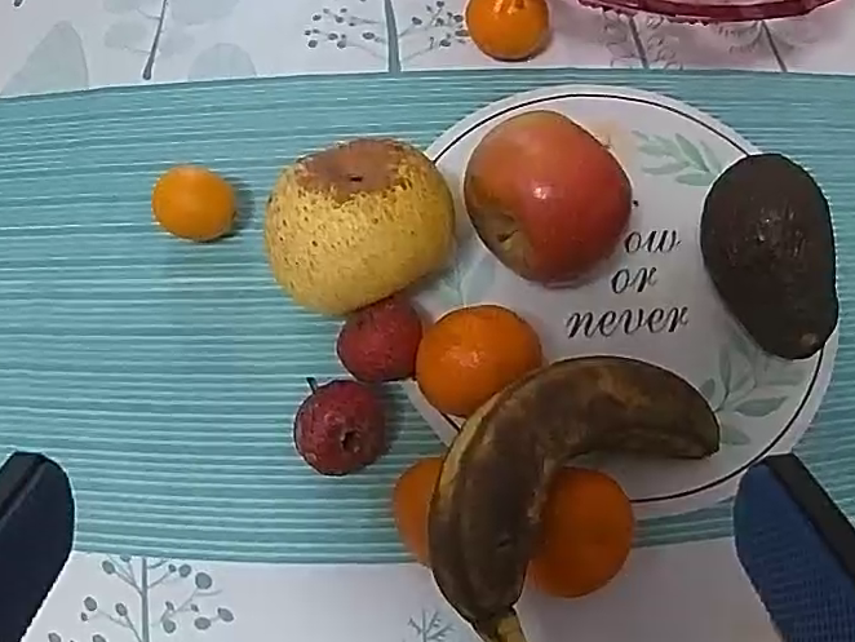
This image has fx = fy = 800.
If a box is put right beside the dark avocado on its right-hand side in the picture, is it horizontally closer to the brown banana than the dark avocado is?
a. no
b. yes
Answer: a. no
Looking at this photo, which side of the dark avocado holds the yellow pear, left or right?
a. right
b. left
Answer: b. left
If the arm picks up objects in order from the left of the image to the right, which does it grab first, the brown banana or the yellow pear?
a. the brown banana
b. the yellow pear
Answer: b. the yellow pear
